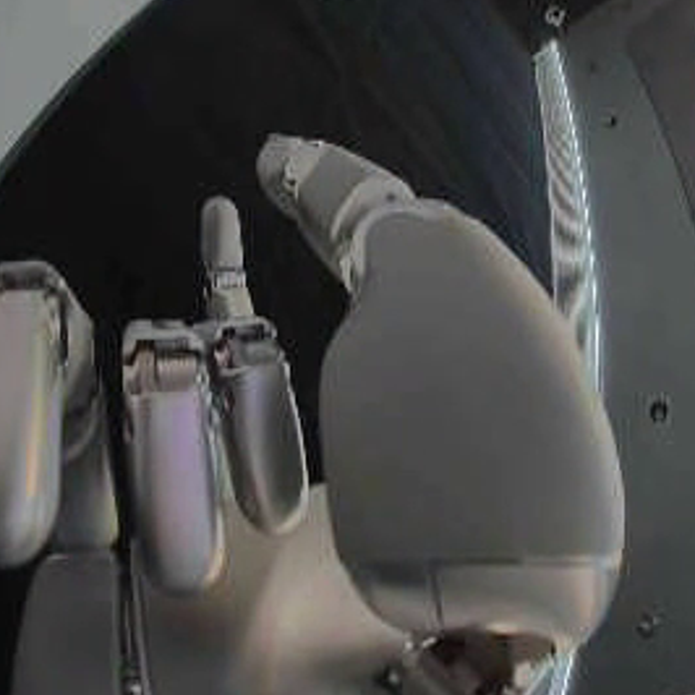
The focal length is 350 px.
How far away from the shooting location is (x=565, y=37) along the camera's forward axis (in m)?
1.897

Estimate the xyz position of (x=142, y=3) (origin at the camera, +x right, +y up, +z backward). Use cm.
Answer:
(-19.7, 26.5, -23.0)

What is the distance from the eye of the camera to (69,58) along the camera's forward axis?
0.585 ft

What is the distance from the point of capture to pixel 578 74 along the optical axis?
5.824 ft

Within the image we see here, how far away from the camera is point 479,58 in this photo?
1402 mm

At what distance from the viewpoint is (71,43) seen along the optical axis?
17.0 centimetres

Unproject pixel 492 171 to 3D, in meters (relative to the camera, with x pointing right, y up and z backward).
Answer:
(0.651, 0.600, -1.384)

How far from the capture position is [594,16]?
5.472ft

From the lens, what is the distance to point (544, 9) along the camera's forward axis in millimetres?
1838

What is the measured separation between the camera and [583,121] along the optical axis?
1716mm

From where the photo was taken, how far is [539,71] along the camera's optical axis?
2.112 meters
